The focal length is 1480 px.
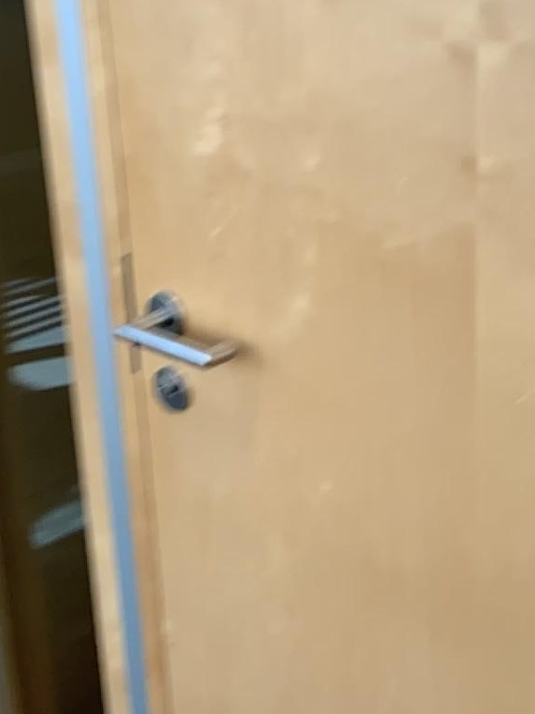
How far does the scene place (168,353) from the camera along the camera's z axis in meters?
1.66

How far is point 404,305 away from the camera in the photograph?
1372mm

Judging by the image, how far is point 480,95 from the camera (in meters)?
1.24

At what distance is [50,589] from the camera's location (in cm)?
241

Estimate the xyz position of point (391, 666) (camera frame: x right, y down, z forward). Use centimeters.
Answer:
(13, 32, 153)

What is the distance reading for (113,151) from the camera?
161 cm

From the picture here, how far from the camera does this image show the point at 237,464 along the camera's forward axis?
163 cm

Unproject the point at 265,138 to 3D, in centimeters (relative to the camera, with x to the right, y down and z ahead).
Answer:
(0, -21, 144)

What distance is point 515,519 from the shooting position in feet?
4.42

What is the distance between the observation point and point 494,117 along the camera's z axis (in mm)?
1231

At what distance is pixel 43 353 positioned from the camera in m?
2.34
